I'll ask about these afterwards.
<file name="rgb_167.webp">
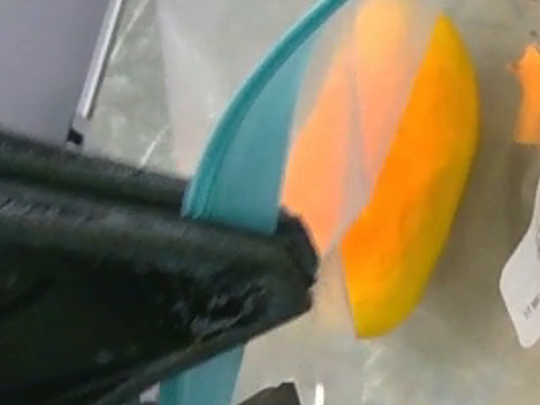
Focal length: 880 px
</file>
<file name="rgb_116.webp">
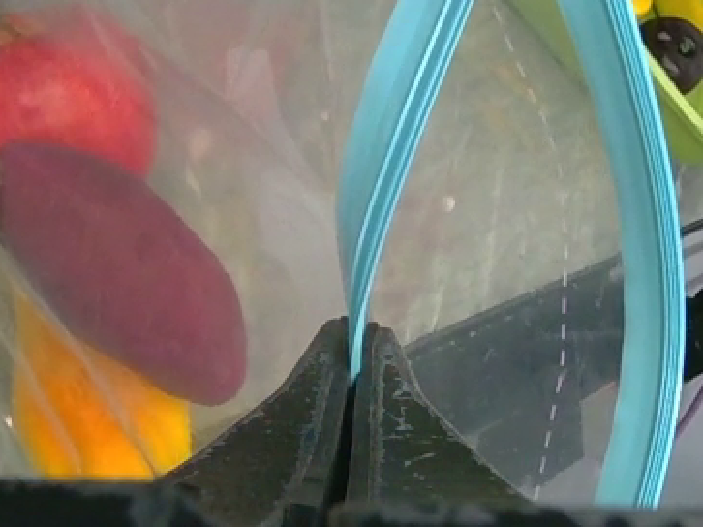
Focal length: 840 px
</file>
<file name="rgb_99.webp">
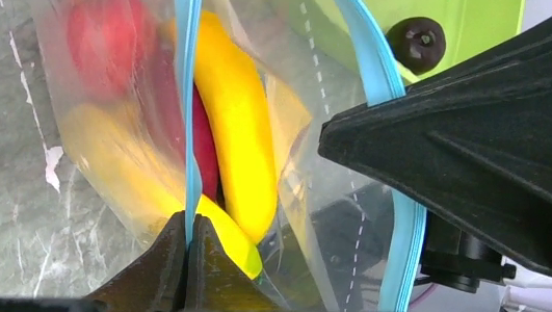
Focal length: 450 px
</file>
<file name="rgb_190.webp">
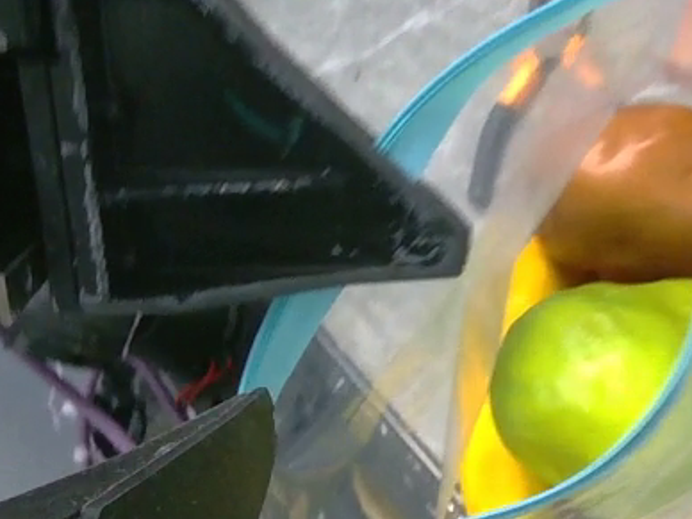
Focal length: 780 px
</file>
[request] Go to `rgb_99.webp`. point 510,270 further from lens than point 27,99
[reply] Yep.
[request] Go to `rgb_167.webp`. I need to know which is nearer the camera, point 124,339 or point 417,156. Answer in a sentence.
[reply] In the comparison between point 124,339 and point 417,156, the closer to the camera is point 124,339.
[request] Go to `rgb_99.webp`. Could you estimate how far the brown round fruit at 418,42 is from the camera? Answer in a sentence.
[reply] The brown round fruit at 418,42 has a depth from the camera of 0.498 meters.
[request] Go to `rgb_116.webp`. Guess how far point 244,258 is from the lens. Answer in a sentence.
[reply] Point 244,258 sits 0.403 meters from the camera.
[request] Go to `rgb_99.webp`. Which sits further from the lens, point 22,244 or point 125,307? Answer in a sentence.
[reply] Of point 125,307 and point 22,244, the one with the larger depth is point 22,244.
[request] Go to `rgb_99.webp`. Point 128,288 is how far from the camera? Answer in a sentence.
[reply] The z-distance from the camera to point 128,288 is 0.081 meters.
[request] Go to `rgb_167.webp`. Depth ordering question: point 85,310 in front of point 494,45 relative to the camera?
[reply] Yep.
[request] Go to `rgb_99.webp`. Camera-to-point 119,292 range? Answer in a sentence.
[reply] The picture puts point 119,292 at a depth of 0.078 meters.
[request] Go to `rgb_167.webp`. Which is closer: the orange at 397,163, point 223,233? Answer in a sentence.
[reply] Of the orange at 397,163 and point 223,233, the shallower in depth is point 223,233.
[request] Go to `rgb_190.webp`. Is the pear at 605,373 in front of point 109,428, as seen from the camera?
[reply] Yep.
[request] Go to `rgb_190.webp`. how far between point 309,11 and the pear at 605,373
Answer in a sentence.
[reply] The straight-line distance between point 309,11 and the pear at 605,373 is 0.414 meters.
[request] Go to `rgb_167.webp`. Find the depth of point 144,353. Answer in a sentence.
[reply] Point 144,353 sits 0.139 meters from the camera.
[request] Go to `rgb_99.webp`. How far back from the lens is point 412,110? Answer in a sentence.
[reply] The z-distance from the camera to point 412,110 is 0.138 meters.
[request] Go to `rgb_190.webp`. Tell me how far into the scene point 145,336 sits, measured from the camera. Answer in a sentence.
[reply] From the look of it, point 145,336 is 0.443 meters from the camera.
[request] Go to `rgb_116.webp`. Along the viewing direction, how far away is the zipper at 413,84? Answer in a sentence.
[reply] The camera is separated from the zipper at 413,84 by 0.115 meters.
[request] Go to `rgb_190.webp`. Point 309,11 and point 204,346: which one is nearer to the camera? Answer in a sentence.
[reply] Between point 204,346 and point 309,11, the nearer to the camera turns out to be point 204,346.
